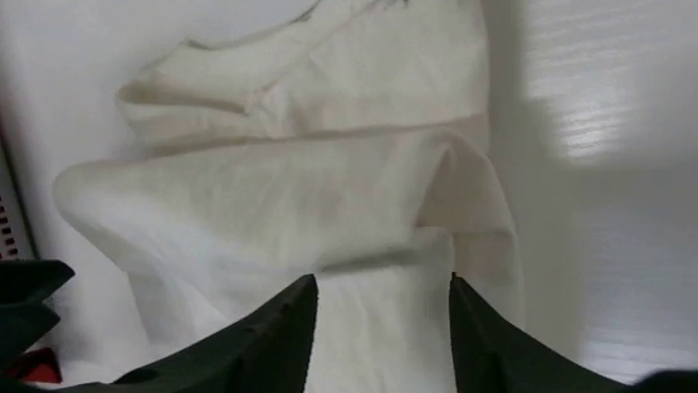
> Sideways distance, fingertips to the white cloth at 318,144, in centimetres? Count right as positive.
-2.6
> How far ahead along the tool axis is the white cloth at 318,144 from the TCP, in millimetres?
62
